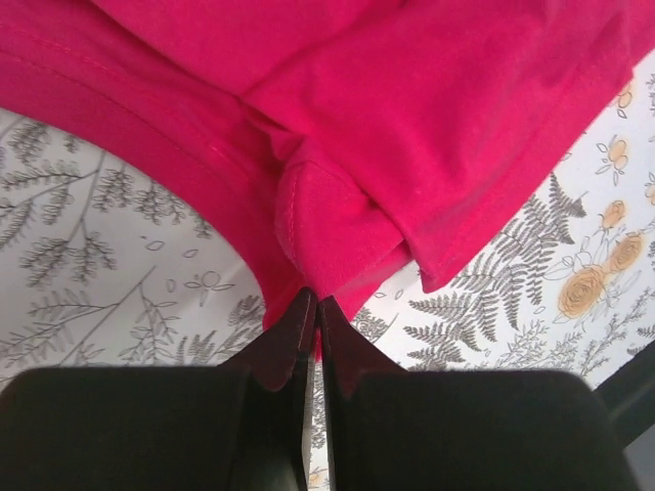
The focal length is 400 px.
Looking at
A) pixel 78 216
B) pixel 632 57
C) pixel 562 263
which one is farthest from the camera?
pixel 562 263

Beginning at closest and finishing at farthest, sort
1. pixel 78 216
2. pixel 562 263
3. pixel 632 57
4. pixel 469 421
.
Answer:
pixel 469 421, pixel 78 216, pixel 632 57, pixel 562 263

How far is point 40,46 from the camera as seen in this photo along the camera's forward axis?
13.2 cm

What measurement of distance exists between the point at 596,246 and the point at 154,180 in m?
0.273

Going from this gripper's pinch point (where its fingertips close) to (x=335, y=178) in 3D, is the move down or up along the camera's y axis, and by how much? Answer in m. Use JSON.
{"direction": "up", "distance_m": 0.047}

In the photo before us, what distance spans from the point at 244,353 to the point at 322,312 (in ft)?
0.119

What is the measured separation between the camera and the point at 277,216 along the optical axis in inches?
6.47

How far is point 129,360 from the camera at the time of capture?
191mm

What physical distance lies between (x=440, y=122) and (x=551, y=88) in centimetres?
5.8

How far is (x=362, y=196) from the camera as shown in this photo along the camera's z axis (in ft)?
0.562

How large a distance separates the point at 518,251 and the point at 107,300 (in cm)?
22.6

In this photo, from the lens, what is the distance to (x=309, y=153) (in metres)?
0.160

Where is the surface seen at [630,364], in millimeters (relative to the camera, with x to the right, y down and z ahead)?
(267, 99, 340)

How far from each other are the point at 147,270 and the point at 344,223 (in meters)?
0.089

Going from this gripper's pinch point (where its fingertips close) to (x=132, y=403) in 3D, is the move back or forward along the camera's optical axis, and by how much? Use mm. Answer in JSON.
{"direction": "back", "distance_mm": 117}

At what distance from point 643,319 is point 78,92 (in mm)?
404

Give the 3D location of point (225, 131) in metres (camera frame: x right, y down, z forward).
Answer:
(-0.037, -0.046, 0.158)

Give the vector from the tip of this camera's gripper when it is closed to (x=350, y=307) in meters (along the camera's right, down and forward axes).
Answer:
(0.016, 0.009, 0.038)

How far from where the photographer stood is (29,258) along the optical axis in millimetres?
159

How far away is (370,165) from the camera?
0.542 ft

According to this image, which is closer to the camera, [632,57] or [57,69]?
[57,69]

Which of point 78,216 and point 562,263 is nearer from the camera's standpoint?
point 78,216

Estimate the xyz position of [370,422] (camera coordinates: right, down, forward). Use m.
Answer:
(0.004, 0.014, 0.032)

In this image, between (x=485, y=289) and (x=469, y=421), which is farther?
(x=485, y=289)

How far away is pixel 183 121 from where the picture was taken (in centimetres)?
15.1

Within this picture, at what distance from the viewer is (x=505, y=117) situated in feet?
0.558

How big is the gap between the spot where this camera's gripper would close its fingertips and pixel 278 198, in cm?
4.4
